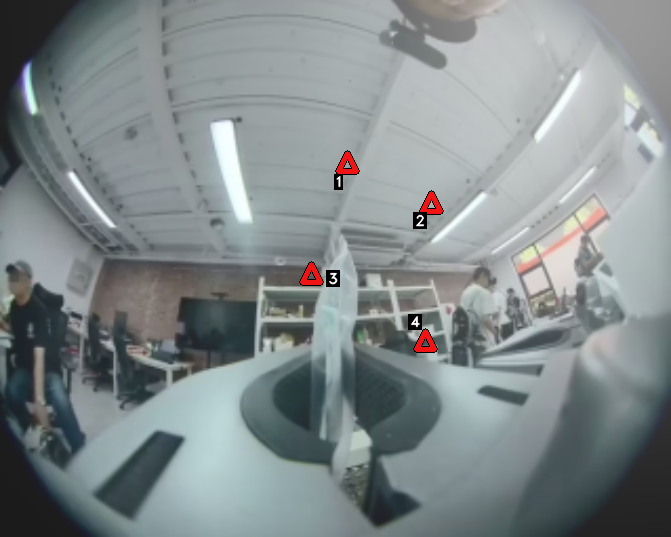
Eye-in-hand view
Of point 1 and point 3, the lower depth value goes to point 1.
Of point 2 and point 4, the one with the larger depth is point 4.
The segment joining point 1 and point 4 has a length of 324 centimeters.
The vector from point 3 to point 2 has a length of 244 centimeters.
